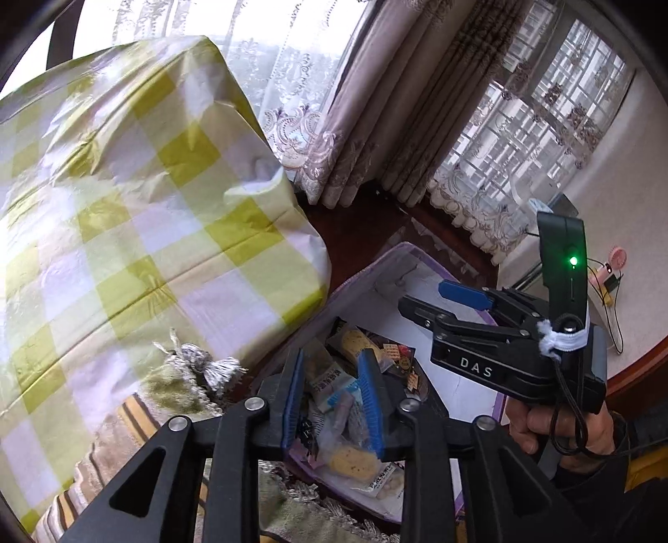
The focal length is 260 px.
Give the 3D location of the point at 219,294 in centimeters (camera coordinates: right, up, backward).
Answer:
(-8.4, -0.4, -18.4)

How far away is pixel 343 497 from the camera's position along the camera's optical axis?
0.152m

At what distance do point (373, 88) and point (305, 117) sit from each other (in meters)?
0.356

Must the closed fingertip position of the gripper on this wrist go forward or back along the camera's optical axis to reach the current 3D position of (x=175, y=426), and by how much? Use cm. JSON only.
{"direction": "back", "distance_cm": 6.8}

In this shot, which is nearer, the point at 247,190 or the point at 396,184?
the point at 247,190

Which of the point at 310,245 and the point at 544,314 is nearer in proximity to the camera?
the point at 544,314

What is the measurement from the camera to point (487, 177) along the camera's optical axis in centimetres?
127.4

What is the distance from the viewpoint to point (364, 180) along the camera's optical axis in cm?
147.7

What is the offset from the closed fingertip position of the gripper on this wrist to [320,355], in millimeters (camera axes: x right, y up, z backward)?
(-11, -48, -183)

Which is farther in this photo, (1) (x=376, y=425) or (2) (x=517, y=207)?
(2) (x=517, y=207)

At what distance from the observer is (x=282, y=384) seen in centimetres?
9.0

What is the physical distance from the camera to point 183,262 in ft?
0.608

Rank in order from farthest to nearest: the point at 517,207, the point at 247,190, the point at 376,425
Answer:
the point at 517,207 → the point at 247,190 → the point at 376,425

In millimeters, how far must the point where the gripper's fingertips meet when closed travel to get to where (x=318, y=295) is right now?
96

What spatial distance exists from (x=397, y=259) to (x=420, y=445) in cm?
34.2

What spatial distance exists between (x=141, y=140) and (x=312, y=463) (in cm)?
38.7

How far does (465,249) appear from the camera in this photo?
162.3 cm

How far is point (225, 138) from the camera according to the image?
0.208 metres

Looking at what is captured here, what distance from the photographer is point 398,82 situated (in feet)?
2.386

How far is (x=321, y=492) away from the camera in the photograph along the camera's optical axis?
152mm

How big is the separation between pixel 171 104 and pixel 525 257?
1.684 metres

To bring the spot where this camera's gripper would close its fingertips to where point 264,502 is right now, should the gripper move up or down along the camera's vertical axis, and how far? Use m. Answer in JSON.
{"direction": "down", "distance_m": 0.067}

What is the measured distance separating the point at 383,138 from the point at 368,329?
3.144 ft

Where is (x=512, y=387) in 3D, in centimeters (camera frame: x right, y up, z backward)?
(10.1, -5.5, -10.9)

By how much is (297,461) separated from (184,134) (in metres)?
0.315

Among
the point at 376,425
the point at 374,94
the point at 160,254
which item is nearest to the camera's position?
the point at 376,425

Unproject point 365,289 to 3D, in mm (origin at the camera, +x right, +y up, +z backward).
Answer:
(58, -1, -410)
